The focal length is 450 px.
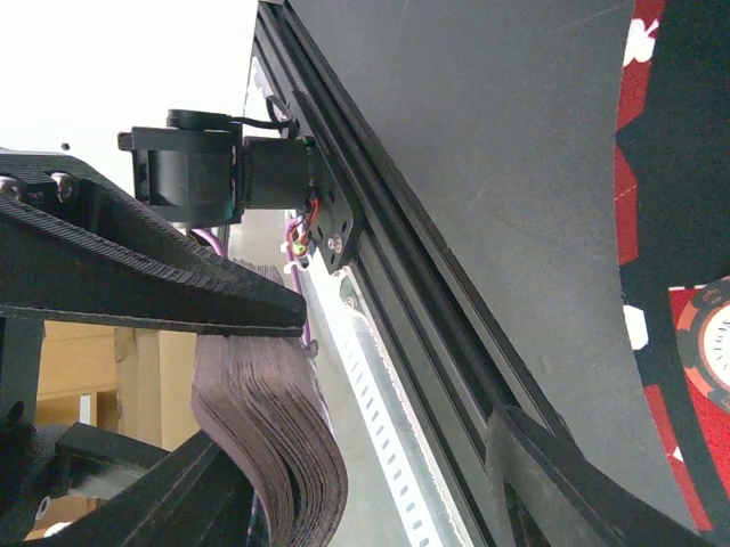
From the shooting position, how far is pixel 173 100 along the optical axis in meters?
0.629

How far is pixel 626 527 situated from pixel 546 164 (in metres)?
0.162

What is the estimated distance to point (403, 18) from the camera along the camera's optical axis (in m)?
0.276

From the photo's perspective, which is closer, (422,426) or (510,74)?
(510,74)

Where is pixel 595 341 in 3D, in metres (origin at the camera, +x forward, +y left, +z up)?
(0.170, -0.091, -0.026)

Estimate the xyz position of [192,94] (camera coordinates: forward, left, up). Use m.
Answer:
(0.631, 0.239, 0.257)

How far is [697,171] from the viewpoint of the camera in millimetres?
134

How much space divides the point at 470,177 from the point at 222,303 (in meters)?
0.172

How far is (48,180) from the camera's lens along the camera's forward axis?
3.89 inches

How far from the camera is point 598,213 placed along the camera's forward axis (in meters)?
0.166

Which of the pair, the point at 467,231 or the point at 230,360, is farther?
the point at 467,231

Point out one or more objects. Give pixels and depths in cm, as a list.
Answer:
- red chip (713, 342): 12.1 cm
- metal rail (408, 358): 29.2 cm

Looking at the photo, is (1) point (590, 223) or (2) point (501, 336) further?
(2) point (501, 336)

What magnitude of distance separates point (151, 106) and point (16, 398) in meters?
0.599

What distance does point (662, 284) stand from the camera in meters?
0.145

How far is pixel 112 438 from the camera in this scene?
13.4cm

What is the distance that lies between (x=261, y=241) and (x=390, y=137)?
36.0 cm

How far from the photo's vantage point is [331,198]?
36.5cm
